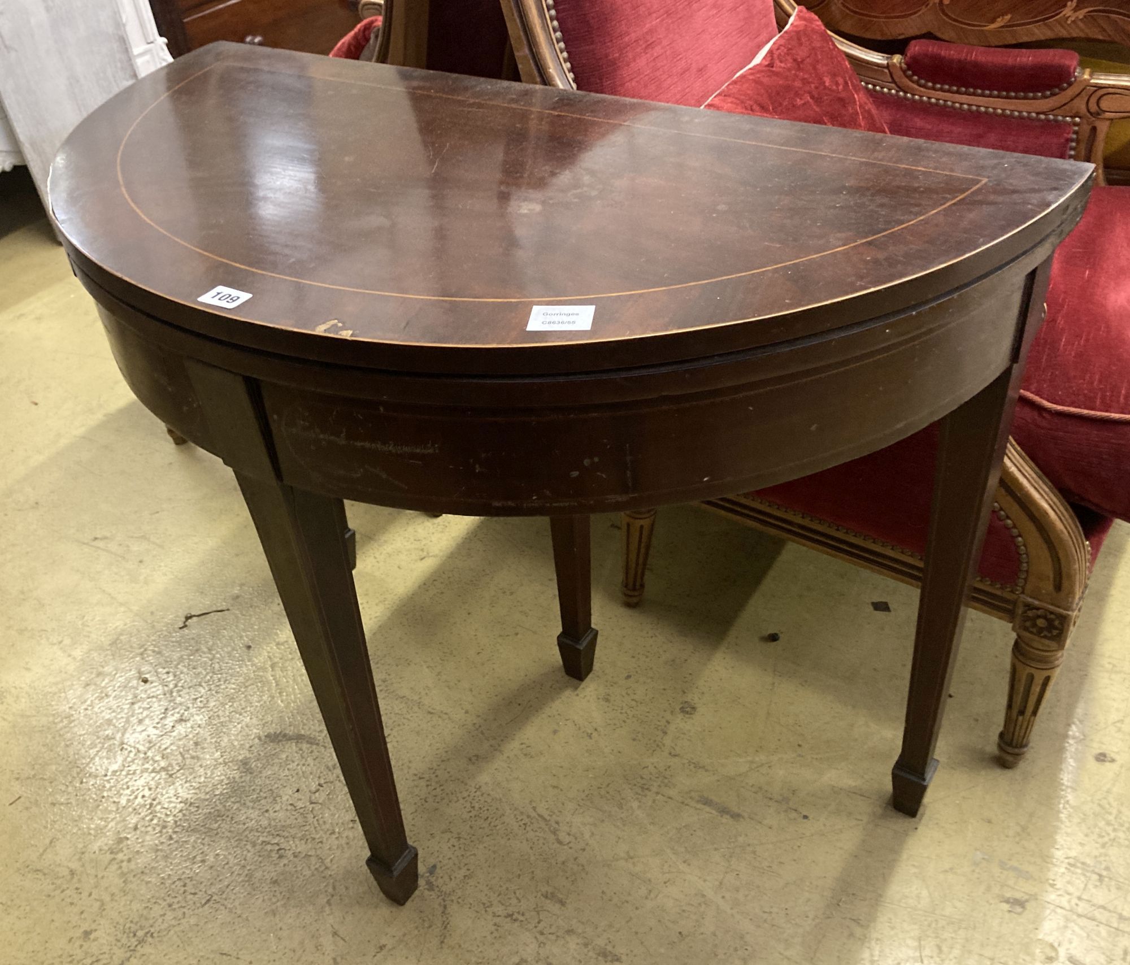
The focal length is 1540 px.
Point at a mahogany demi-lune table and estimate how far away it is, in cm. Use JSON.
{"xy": [548, 321], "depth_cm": 121.9}
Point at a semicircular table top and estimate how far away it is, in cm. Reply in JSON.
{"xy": [516, 218], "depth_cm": 136.9}
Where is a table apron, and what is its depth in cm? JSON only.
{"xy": [594, 414], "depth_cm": 122.9}
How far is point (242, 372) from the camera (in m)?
1.260
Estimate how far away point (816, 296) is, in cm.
122.4
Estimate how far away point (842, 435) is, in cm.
129.4
